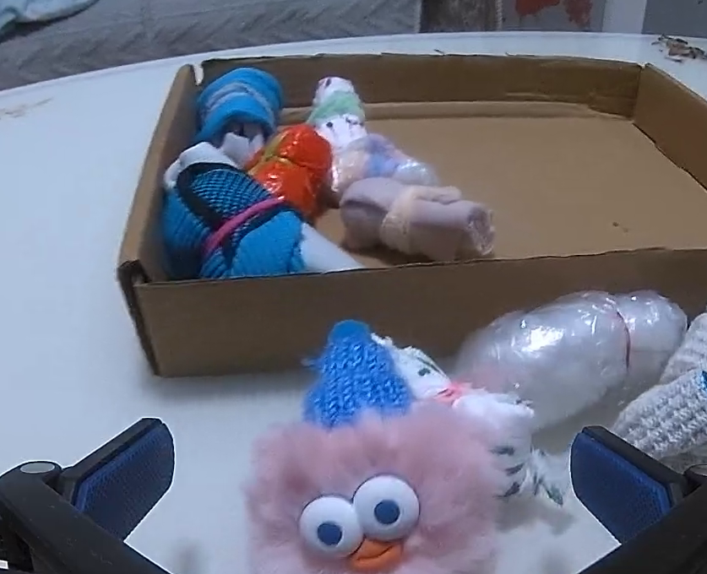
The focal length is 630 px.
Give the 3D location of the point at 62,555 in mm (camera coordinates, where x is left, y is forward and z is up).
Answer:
(39, 72, -35)

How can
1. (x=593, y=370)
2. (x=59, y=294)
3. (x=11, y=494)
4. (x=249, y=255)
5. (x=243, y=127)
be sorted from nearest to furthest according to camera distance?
(x=11, y=494) < (x=593, y=370) < (x=249, y=255) < (x=59, y=294) < (x=243, y=127)

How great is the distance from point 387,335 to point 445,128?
21.9cm

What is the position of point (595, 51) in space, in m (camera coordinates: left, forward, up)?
(-0.251, 0.591, 0.246)

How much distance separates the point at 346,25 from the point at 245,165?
1025mm

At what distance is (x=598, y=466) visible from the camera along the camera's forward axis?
4.91 inches

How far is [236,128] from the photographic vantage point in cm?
31.9

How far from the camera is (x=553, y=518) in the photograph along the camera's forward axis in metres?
0.182

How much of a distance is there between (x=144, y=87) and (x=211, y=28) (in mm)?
727

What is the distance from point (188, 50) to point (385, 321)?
1079 mm

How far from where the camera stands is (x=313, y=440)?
0.153m

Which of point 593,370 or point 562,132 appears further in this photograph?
point 562,132

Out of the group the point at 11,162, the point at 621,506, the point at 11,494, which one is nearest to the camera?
the point at 11,494

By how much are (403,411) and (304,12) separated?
1.172 m

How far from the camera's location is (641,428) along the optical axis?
16.7cm

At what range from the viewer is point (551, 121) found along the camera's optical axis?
0.416m

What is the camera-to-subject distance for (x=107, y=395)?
22.2 cm

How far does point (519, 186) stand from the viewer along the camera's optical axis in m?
0.341

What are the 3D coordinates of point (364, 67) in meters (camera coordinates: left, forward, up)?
(-0.007, 0.397, 0.143)

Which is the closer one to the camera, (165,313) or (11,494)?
(11,494)

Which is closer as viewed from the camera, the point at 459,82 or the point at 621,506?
the point at 621,506

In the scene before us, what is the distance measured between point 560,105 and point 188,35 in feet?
2.974

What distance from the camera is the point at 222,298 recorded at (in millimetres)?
208
